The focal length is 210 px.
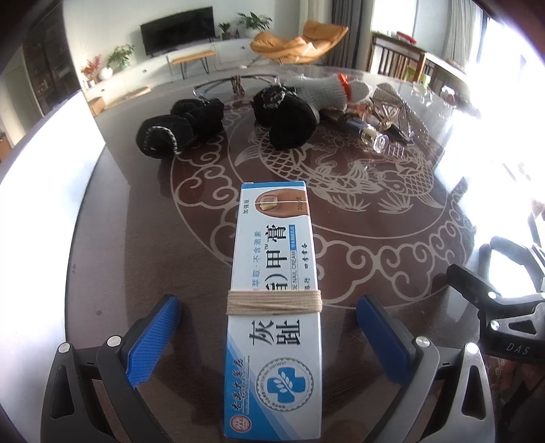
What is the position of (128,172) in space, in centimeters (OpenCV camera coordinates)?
(-14.7, -6.7, 18.0)

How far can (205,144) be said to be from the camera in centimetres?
19.7

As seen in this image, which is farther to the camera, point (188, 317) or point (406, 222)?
point (406, 222)

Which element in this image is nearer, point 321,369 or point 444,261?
point 321,369

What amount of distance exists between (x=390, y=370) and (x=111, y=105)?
2962 millimetres

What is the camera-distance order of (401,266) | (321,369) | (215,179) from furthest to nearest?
1. (215,179)
2. (401,266)
3. (321,369)

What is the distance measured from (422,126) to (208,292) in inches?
11.04

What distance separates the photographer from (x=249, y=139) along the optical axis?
0.652ft

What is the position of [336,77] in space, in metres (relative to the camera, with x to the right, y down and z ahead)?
(0.076, -0.174, 0.172)

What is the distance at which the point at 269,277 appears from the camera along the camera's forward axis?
0.320 feet

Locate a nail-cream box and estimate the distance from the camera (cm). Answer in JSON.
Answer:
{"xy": [274, 363], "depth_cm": 7.6}

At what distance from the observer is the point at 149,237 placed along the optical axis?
0.140 metres

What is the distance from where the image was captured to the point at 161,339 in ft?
0.283

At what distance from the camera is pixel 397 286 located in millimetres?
118

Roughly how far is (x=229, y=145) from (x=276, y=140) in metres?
0.051

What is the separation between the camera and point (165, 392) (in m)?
0.086

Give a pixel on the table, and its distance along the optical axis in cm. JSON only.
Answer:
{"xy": [153, 239], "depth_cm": 13.9}

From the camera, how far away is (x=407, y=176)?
0.175 metres
